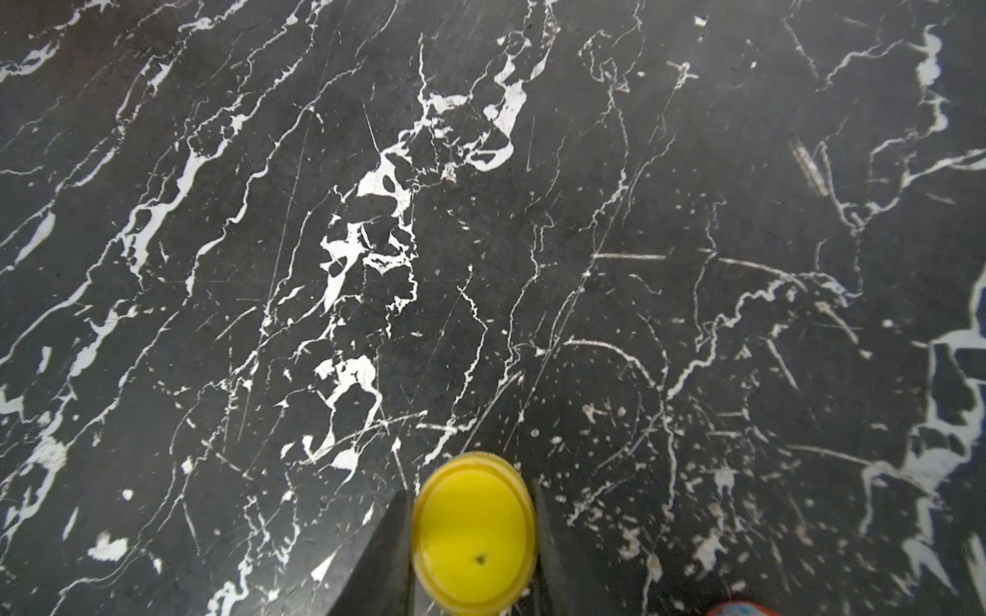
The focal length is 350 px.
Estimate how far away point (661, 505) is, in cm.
11.4
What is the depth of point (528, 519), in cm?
8.1
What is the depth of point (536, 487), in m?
0.09
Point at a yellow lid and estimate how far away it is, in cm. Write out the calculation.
Pixel: (474, 546)
Endpoints: (413, 533), (535, 533)
Span in pixels = 535 − 413 = 122 px
Physical span ≈ 2.8 cm
Depth = focal length × physical span ÷ span in pixels = 350 × 2.8 ÷ 122 = 8.0 cm
